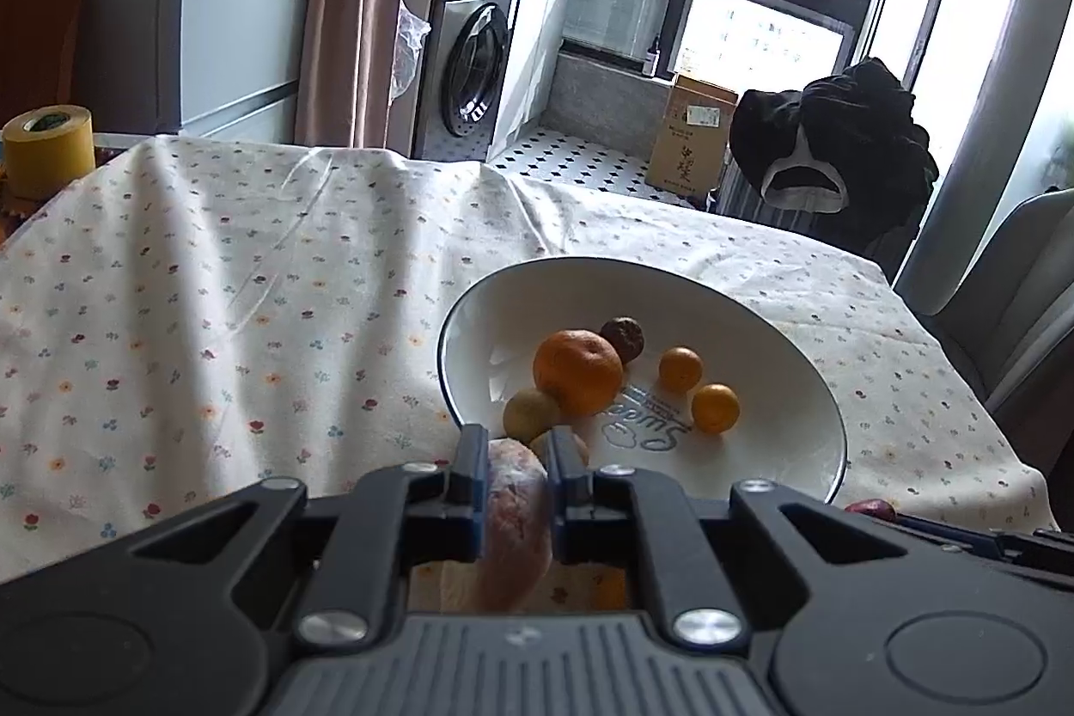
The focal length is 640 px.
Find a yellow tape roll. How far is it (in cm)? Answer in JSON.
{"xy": [48, 143], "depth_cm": 37.7}
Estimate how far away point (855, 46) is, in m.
2.371
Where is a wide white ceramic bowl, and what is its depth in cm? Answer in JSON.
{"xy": [788, 434], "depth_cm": 31.3}
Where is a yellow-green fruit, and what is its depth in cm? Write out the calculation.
Pixel: (530, 411)
Endpoints: (504, 430), (552, 397)
Apparent size = sqrt((552 - 504)^2 + (430 - 397)^2) = 58 px
Actual size ≈ 2.6 cm
Depth = focal length * actual size / apparent size = 640 * 2.6 / 58 = 28.7 cm
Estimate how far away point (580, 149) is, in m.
2.798
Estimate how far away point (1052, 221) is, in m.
0.920
